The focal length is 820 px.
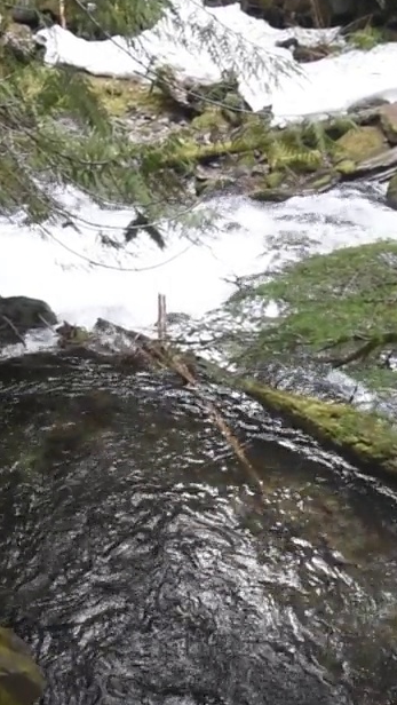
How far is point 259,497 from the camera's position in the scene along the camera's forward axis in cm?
676

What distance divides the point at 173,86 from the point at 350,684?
155 inches

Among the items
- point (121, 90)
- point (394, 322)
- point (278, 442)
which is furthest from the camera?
point (121, 90)

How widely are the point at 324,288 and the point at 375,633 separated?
2.39 metres

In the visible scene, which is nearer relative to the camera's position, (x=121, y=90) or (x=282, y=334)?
(x=282, y=334)

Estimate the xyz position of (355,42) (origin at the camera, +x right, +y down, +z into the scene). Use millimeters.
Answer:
(2912, -5658, 16425)

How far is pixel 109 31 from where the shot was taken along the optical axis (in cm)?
493

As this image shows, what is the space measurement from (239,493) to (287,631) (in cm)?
147

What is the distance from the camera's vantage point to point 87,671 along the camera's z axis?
5202 mm

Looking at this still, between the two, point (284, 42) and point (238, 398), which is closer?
point (238, 398)

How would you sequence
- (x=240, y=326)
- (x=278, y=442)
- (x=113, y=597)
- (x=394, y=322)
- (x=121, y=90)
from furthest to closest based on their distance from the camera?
(x=121, y=90) > (x=240, y=326) > (x=278, y=442) > (x=113, y=597) > (x=394, y=322)

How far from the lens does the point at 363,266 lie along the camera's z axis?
542 centimetres

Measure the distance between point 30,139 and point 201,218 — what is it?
169 centimetres

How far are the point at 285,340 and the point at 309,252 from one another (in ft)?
15.8

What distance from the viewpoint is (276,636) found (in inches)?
218

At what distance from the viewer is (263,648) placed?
5.45 metres

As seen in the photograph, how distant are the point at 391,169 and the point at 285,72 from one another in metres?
7.54

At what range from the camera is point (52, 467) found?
711cm

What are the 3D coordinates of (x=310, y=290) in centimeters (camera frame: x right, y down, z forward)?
(72, -38, 540)

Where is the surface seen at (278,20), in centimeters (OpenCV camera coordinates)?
(157, -644, 1743)

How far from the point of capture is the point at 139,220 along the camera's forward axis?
969cm

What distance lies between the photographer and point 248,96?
51.2 feet
